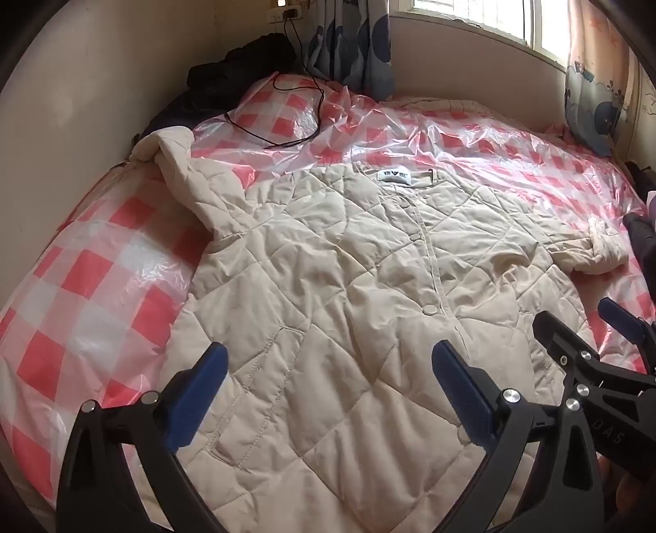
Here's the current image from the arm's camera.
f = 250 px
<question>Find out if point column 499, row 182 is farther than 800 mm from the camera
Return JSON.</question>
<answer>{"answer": false}</answer>
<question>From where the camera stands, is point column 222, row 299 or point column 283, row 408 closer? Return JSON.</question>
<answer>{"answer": "point column 283, row 408"}</answer>
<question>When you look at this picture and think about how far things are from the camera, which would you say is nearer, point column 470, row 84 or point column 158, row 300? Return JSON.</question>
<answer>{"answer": "point column 158, row 300"}</answer>
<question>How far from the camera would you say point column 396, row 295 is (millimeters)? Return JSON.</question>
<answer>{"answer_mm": 264}</answer>
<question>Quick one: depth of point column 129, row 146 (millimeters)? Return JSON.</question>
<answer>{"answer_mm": 462}</answer>
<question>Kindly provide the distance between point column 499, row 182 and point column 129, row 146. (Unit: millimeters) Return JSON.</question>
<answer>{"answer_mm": 950}</answer>
